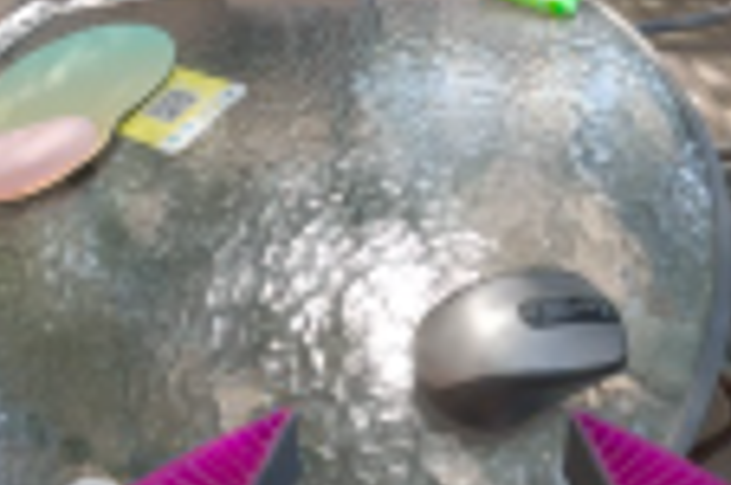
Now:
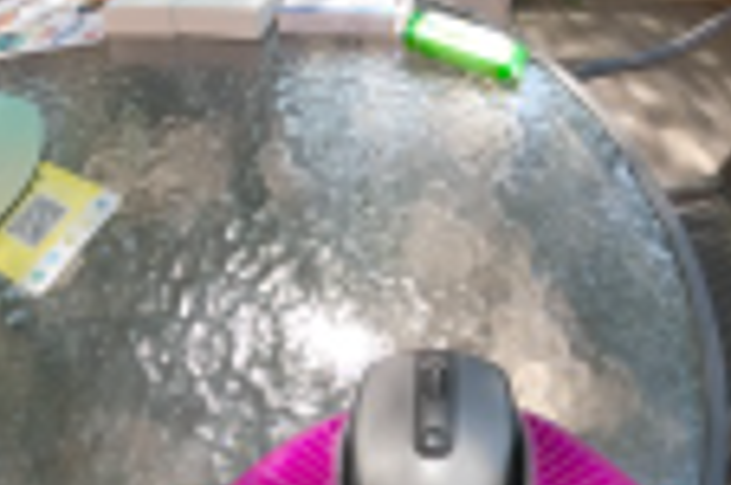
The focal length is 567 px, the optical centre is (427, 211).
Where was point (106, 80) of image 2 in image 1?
[223, 19]
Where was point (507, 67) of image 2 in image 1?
[563, 5]
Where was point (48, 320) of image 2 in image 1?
[184, 168]
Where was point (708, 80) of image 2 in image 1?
out of view
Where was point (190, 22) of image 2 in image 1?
out of view
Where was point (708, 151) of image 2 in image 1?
out of view
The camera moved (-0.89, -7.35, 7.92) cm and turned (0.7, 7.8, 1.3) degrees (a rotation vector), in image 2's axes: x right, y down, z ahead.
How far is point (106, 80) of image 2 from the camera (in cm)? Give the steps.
Same point in image 1: (223, 19)
Lens distortion: too large to triangulate
Estimated depth: about 37.4 cm
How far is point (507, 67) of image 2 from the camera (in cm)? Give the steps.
Same point in image 1: (563, 5)
Lens distortion: too large to triangulate
Estimated depth: about 39.7 cm
